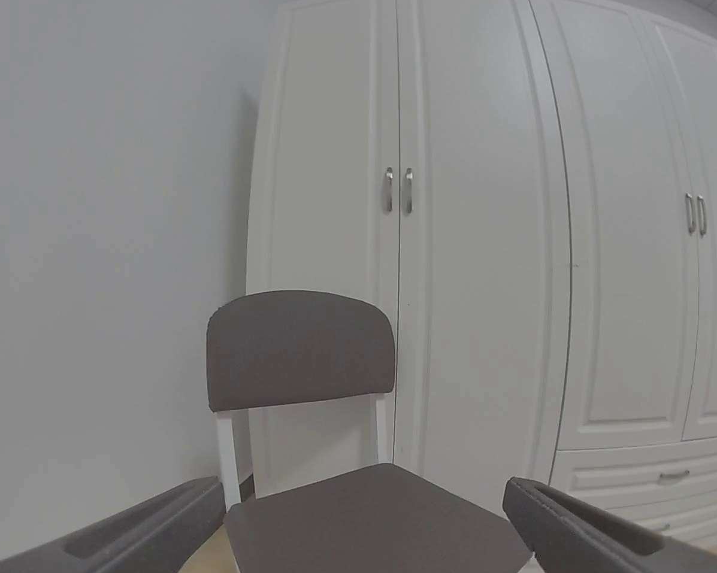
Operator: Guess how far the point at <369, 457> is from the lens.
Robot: Approx. 27.2 inches
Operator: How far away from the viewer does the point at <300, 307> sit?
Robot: Approx. 22.2 inches
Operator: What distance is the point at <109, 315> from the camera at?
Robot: Approx. 23.2 inches
